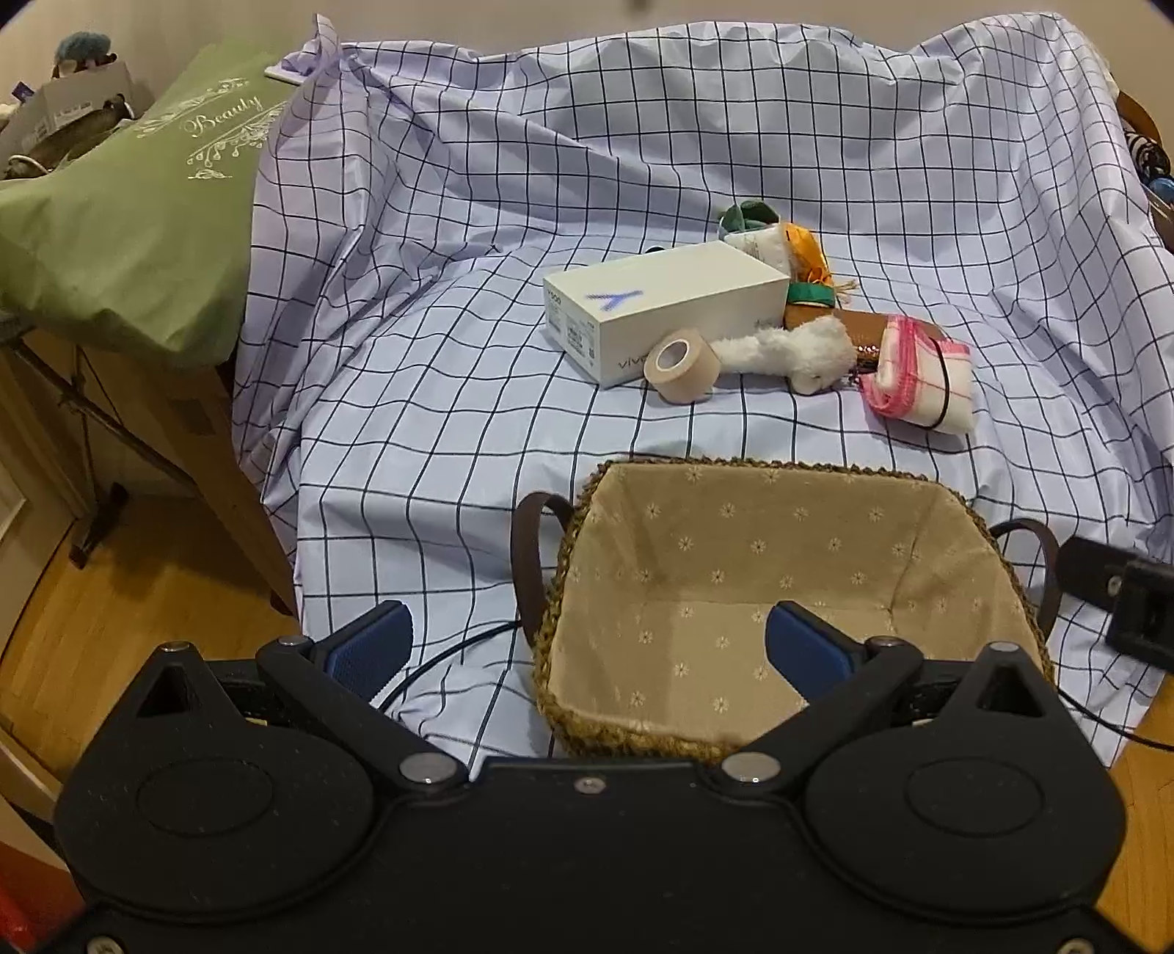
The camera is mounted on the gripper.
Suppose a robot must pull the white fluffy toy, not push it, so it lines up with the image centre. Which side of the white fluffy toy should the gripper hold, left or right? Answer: left
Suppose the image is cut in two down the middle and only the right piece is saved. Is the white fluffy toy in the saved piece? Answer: yes
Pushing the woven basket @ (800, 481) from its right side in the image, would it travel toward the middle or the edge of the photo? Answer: the middle
